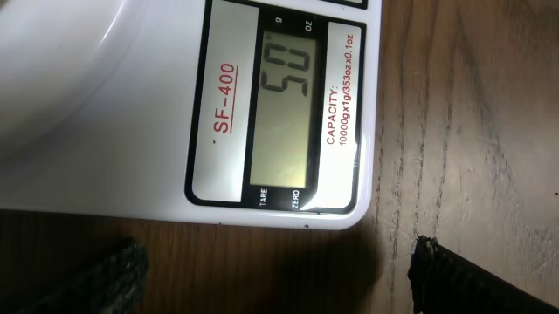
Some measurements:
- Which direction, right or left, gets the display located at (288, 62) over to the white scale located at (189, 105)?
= left
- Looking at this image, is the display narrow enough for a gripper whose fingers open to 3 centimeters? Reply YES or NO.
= YES
